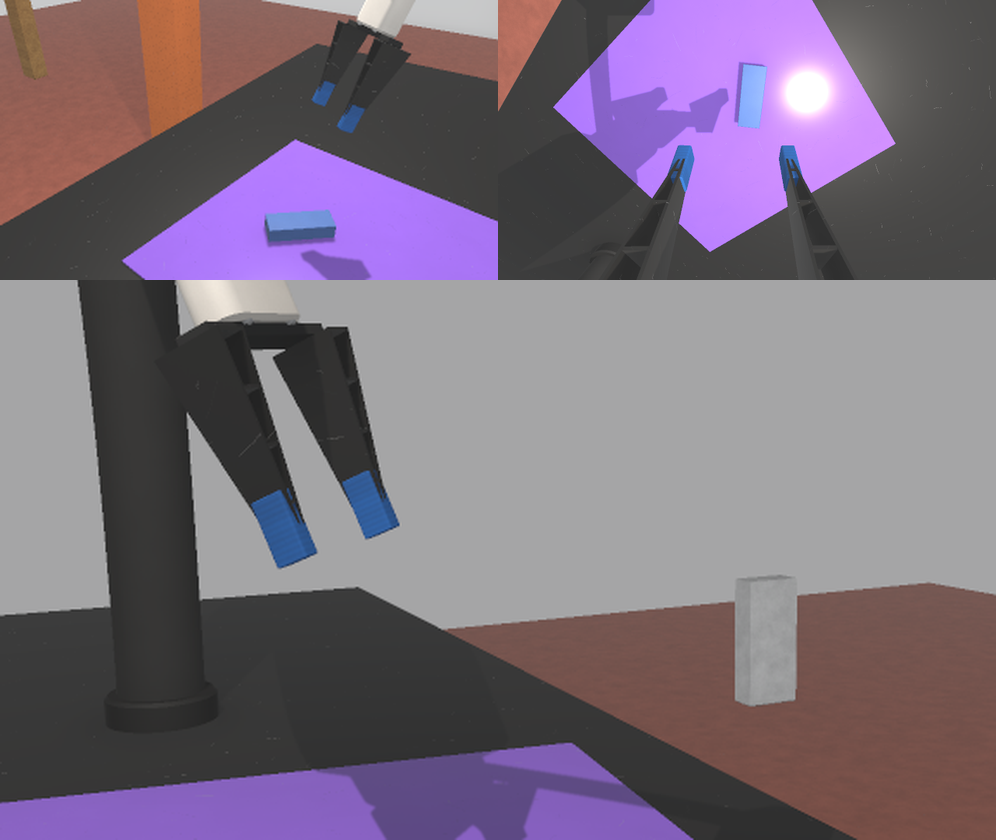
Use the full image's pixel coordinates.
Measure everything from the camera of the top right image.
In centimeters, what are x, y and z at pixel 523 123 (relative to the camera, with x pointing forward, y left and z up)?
(35.1, 39.4, 2.8)

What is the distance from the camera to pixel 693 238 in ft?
1.397

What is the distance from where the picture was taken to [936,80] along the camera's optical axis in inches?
11.78

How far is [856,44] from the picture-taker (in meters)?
0.287

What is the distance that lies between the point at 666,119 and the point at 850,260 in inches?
18.62

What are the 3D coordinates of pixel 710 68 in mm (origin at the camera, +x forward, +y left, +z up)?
(304, 56, 109)

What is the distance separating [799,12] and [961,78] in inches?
10.33

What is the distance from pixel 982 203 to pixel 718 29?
554 mm

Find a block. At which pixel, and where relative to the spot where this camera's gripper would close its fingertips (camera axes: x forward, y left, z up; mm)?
[752,95], offset (144, -15, 75)

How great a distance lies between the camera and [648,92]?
1.050ft

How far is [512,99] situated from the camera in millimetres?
336

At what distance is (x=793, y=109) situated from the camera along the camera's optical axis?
32.0 centimetres

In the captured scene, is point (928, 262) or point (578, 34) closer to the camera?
point (578, 34)

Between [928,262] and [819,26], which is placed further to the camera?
[928,262]

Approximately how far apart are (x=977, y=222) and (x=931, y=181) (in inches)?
5.62

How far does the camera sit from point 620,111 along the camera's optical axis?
13.12 inches

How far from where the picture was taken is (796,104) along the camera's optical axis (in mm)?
317

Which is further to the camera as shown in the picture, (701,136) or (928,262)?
(928,262)
